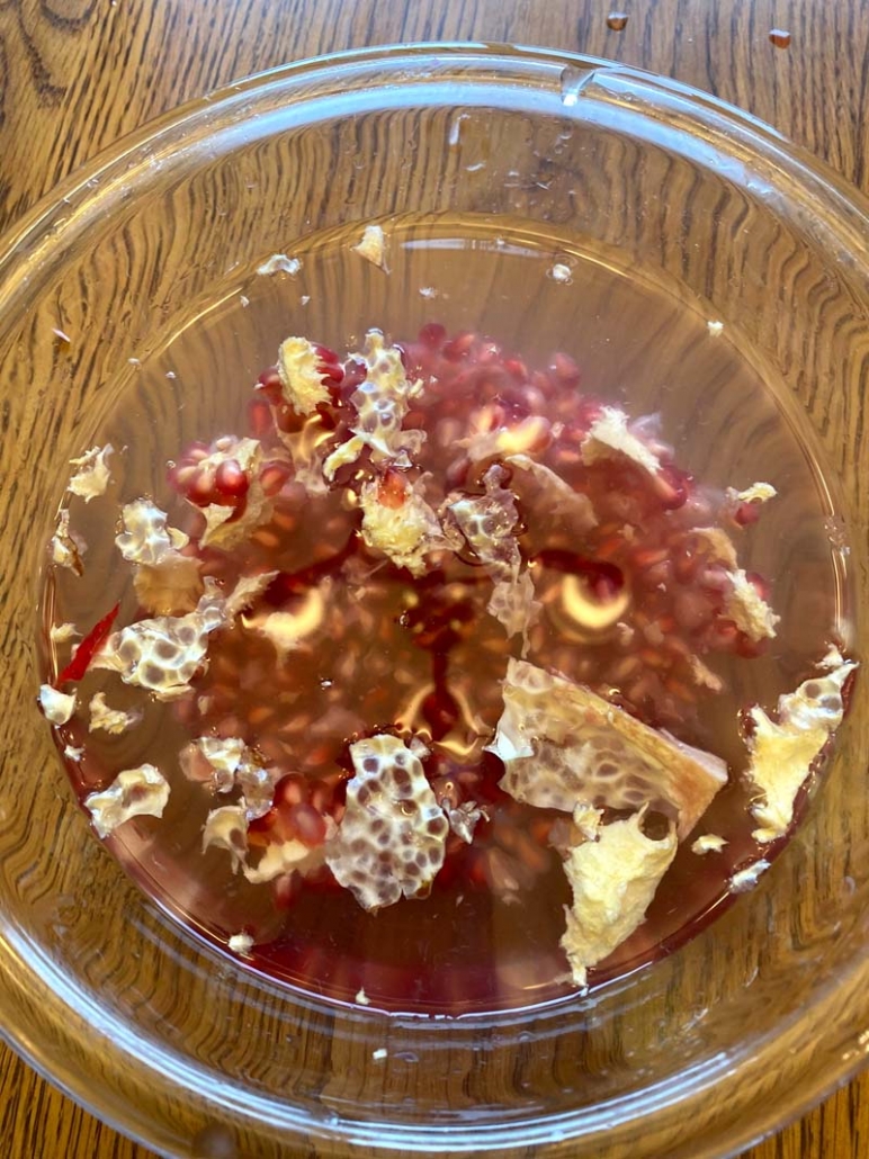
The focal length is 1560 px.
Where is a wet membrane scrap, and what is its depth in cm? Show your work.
Pixel: (596, 752)
Endpoints: (501, 718), (711, 799)
Apparent size = sqrt((711 - 501)^2 + (799 - 718)^2) = 225 px
Actual size: about 5.7 cm
Depth = focal length * actual size / apparent size = 1560 * 5.7 / 225 = 39.5 cm
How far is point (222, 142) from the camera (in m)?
0.412
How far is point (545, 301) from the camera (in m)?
0.424
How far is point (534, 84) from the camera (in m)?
0.408
